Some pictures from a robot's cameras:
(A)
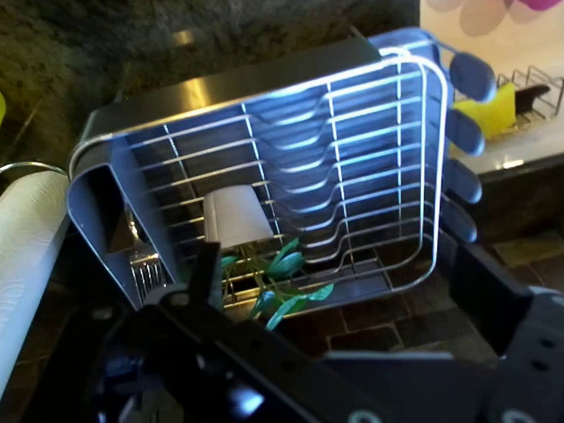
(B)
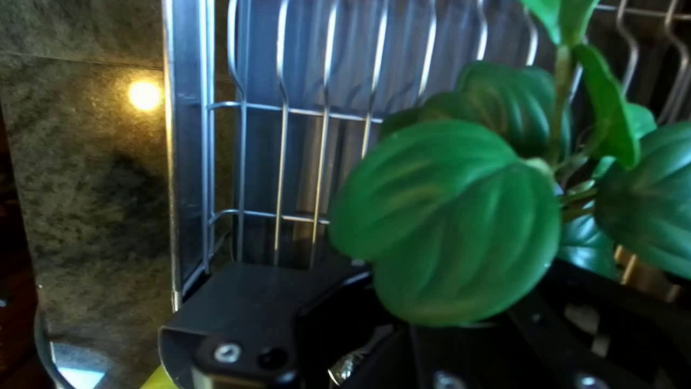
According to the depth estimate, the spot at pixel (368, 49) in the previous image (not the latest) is 388 mm from the camera.
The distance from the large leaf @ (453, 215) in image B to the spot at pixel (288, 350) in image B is 48 mm.
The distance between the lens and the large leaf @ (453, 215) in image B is 90 mm.
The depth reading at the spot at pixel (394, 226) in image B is 94 mm.
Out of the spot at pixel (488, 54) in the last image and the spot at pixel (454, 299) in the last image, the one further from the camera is the spot at pixel (488, 54) in the last image.
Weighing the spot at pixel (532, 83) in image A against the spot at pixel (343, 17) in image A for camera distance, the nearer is the spot at pixel (343, 17) in image A.
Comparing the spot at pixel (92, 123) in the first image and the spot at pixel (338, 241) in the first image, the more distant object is the spot at pixel (338, 241) in the first image.
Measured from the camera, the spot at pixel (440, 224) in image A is 552 mm away.
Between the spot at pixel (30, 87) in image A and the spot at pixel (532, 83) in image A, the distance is 692 mm.
